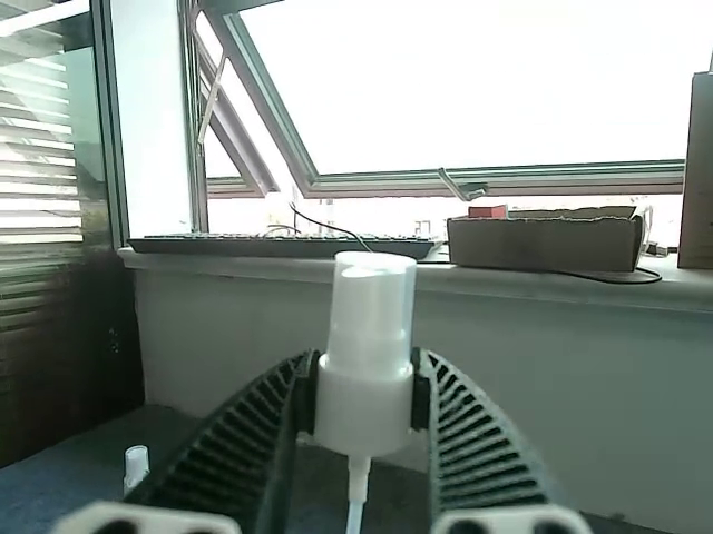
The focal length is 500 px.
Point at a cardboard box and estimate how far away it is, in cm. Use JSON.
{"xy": [591, 238], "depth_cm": 45.1}
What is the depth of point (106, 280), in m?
0.79
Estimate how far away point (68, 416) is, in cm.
75.3
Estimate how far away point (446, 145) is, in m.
0.95
